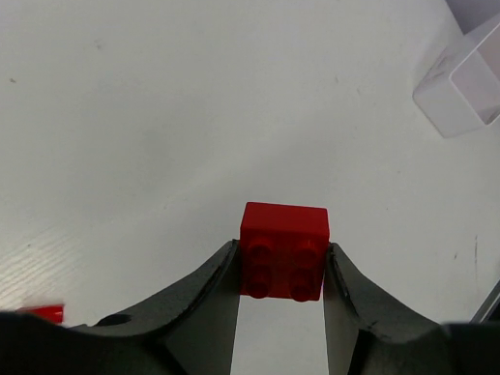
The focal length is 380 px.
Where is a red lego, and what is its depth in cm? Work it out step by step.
Pixel: (284, 238)
Edges: (279, 297), (287, 206)
Apparent span = √((287 − 279)² + (297 − 206)²) = 91 px
True span ≈ 3.5 cm
Distance from the camera = focal length × true span / apparent span = 380 × 3.5 / 91 = 14.6 cm
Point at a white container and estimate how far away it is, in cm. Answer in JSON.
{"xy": [485, 71], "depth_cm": 50.7}
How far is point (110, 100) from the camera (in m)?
0.37
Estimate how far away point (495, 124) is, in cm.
63.8
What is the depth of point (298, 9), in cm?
48.0
